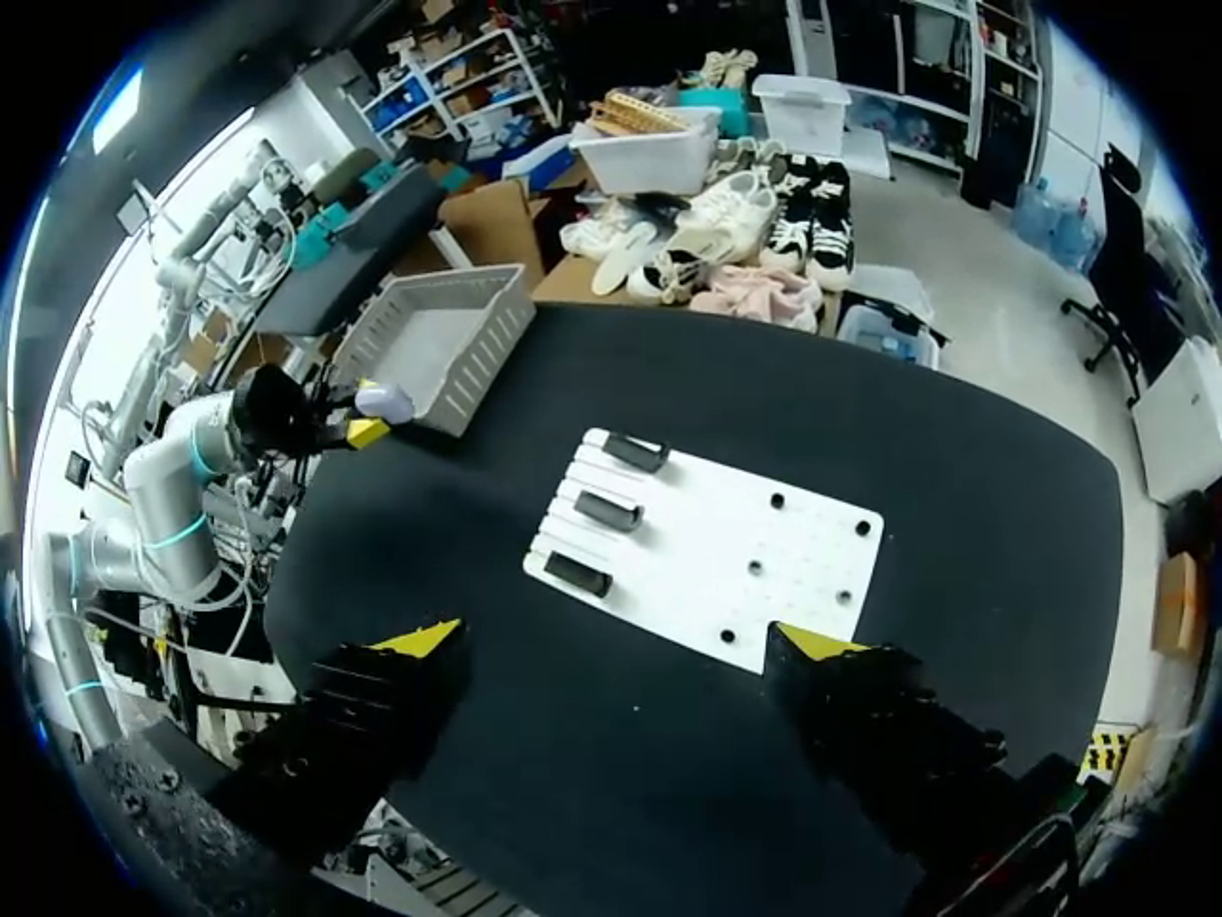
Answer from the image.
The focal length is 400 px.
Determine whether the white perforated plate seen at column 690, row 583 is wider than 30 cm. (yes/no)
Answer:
no
